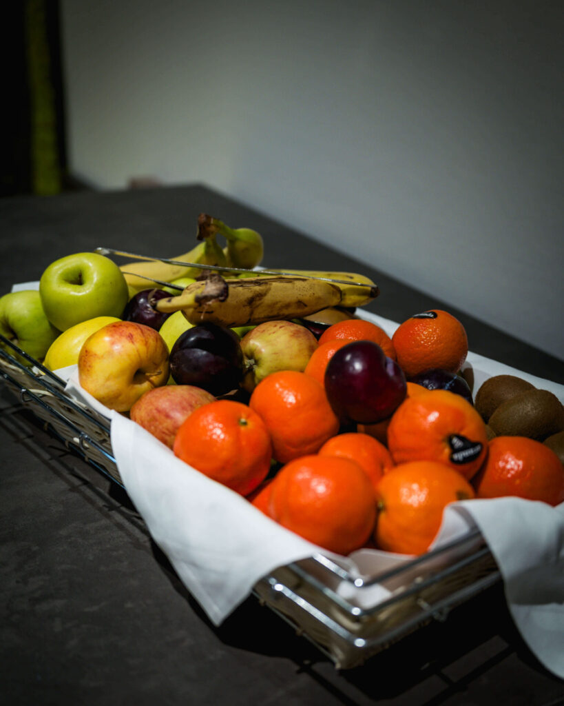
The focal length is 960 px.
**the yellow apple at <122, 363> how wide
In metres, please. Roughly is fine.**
Probably around 0.07 m.

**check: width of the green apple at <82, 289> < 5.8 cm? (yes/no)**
No.

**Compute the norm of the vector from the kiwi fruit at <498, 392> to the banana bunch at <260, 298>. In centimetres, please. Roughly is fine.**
Somewhere around 21 cm.

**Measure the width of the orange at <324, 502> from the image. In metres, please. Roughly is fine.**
Around 0.07 m across.

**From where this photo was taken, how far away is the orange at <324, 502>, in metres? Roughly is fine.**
That's 0.58 m.

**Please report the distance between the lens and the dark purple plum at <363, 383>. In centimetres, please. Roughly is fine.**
The dark purple plum at <363, 383> sits about 64 cm away.

